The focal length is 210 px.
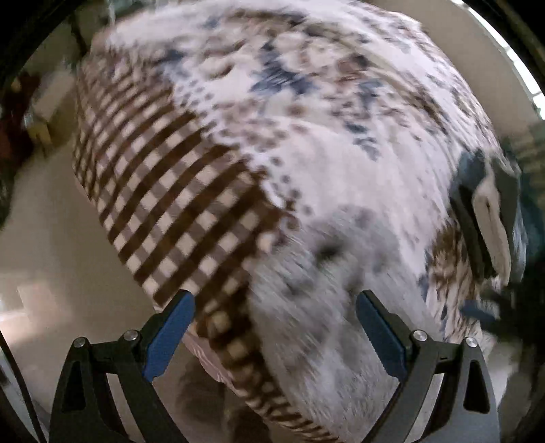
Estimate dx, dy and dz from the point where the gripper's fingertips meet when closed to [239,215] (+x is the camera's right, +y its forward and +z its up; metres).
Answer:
(-0.031, 0.058, 0.049)

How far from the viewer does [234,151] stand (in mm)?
194

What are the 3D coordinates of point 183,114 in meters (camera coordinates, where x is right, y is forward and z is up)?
(-0.097, 0.183, 0.125)

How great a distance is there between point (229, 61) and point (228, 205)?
214 millimetres

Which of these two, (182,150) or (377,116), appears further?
(377,116)

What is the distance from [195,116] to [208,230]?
0.124 metres

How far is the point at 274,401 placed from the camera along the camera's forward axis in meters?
0.182

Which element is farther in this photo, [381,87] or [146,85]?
[381,87]

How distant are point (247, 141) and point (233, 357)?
0.713ft

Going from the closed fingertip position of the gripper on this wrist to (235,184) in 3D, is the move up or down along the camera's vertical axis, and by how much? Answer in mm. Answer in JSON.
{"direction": "up", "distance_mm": 78}

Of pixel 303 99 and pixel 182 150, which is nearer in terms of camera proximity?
pixel 182 150

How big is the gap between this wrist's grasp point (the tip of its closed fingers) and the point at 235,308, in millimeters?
69

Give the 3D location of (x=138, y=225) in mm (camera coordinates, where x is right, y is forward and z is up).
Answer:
(-132, 171, 6)

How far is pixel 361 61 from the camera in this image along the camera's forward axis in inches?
11.29

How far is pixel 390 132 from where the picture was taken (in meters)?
0.274

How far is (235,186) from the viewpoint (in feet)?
0.625

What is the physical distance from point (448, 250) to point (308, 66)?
0.406m

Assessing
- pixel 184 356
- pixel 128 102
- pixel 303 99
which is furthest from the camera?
pixel 184 356

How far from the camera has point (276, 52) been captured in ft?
0.773

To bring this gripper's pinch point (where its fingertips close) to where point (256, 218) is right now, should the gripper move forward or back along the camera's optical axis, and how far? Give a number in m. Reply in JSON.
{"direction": "forward", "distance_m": 0.061}

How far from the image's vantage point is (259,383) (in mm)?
180

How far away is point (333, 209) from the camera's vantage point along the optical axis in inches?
8.38

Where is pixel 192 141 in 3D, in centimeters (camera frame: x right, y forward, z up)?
(-8.1, 18.2, 8.9)

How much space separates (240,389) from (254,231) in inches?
6.90

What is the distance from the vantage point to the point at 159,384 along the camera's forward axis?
504mm

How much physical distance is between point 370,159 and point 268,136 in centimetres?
14.2

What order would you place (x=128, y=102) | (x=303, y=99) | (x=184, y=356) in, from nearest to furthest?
(x=128, y=102)
(x=303, y=99)
(x=184, y=356)
